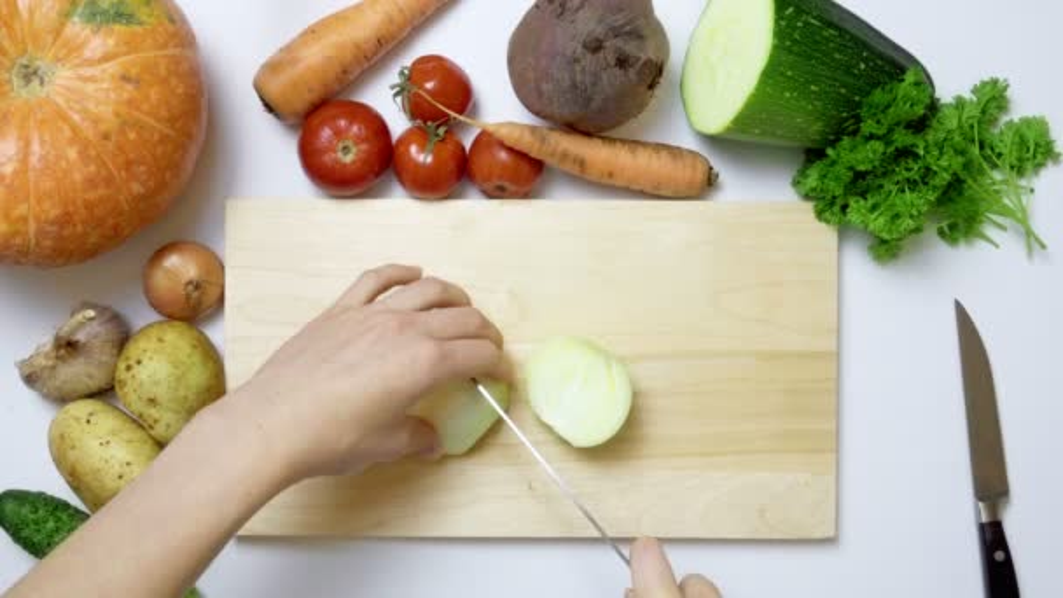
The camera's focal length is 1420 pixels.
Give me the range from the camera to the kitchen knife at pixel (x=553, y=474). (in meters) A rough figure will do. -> 0.92 meters or so.
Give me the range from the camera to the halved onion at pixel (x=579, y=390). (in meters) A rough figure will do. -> 0.92 meters or so.
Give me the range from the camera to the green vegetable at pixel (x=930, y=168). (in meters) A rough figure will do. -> 0.92 meters or so.
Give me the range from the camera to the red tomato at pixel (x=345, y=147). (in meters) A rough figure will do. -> 0.93 meters or so.
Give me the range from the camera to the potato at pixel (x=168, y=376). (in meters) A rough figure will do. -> 0.93 meters or so.
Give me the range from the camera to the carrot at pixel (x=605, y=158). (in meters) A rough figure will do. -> 0.95 meters or so.
